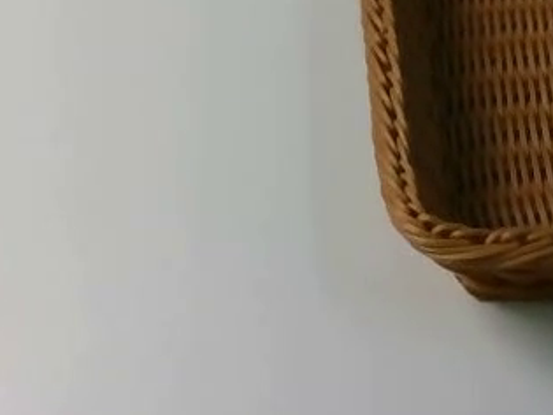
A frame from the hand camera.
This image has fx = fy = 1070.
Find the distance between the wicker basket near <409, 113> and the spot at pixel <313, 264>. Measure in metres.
0.080

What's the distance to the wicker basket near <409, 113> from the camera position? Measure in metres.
0.453

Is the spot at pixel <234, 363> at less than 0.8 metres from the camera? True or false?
true

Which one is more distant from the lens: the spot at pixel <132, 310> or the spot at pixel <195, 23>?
spot at pixel <195, 23>

